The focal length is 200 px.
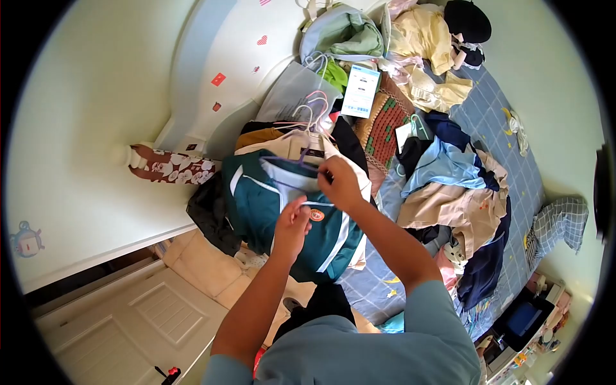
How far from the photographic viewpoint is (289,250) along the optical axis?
38.3 centimetres

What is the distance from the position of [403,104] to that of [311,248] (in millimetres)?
662

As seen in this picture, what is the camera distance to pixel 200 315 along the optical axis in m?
1.21

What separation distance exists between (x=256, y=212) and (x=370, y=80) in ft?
1.91

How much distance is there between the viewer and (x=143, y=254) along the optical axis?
1.47m

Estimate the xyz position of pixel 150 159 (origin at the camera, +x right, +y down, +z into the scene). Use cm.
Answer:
(-40.7, -8.9, 38.6)

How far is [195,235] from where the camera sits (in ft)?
4.87

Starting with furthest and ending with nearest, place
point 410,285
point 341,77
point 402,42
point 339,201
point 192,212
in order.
point 192,212 → point 402,42 → point 341,77 → point 339,201 → point 410,285

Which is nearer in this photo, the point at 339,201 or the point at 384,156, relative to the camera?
the point at 339,201

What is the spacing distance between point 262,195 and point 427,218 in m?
0.65

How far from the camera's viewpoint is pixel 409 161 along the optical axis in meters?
0.75

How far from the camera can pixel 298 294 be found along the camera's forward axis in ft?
4.42

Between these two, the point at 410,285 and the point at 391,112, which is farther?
the point at 391,112

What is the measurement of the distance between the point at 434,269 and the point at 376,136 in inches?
19.50

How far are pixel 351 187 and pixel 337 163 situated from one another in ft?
0.21

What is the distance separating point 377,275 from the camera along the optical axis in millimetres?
807

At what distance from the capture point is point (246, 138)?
564 mm

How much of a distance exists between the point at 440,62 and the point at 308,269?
1.13m

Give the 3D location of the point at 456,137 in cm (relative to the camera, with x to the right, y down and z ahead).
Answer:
(65.7, -25.0, 66.7)

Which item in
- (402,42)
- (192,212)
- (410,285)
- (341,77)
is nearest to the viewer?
(410,285)

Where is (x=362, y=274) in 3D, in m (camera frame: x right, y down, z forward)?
(0.246, 0.363, 0.818)

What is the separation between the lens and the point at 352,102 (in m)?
0.59

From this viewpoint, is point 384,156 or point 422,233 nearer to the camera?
point 384,156
